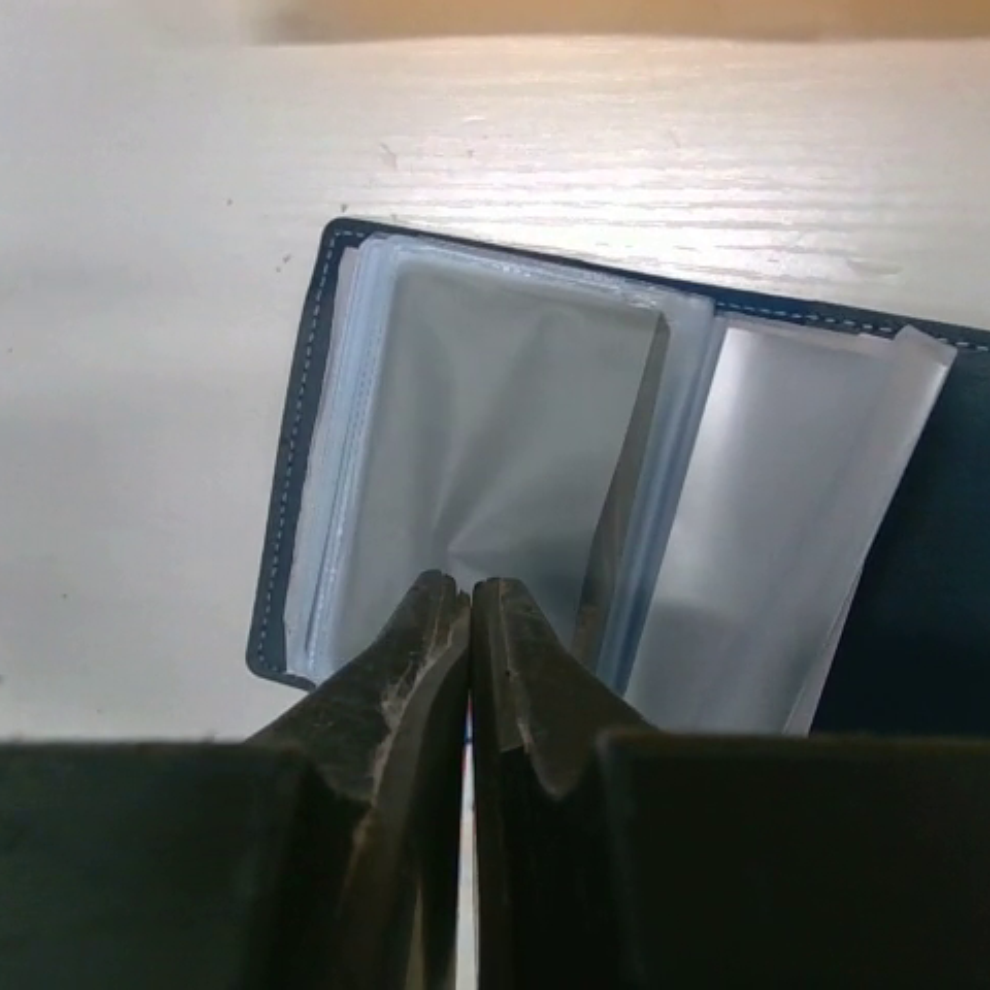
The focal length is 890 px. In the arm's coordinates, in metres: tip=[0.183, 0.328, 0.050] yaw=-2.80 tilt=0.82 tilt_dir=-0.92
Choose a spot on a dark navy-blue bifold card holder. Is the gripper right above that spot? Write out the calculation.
Dark navy-blue bifold card holder: at (986, 644)
Spot straight below the gripper: (533, 559)
Gap right in the picture ≈ 0.086 m
Gap up in the picture ≈ -0.009 m
Picture right, in the arm's axes = (cos(yaw), sin(yaw)) = (cos(-2.80), sin(-2.80)) = (-0.942, -0.335)
Picture up, in the arm's axes = (-sin(yaw), cos(yaw)) = (0.335, -0.942)
Move = gap right · picture right + gap up · picture up = 0.086 · (-0.942, -0.335) + (-0.009) · (0.335, -0.942) = (-0.084, -0.020) m
New position = tip + move = (0.183, 0.328) + (-0.084, -0.020) = (0.099, 0.308) m
Distance to move = √((-0.084)² + (-0.020)²) = 0.086 m
Lined up (within 0.02 m)? 0.086 ≥ 0.02, so no
